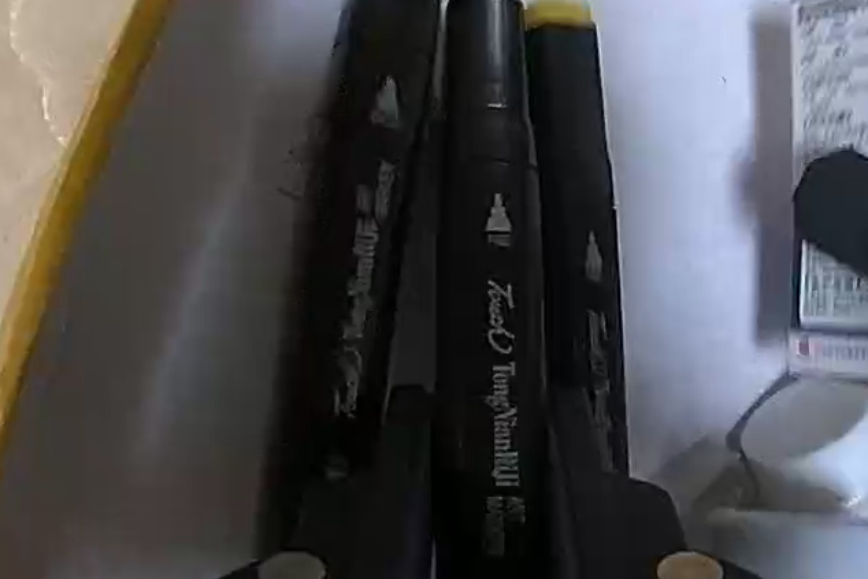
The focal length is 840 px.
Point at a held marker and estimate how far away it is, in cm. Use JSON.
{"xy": [496, 403], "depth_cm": 10.9}
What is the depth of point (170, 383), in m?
0.117
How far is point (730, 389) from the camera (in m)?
0.168
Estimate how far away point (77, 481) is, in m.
0.108
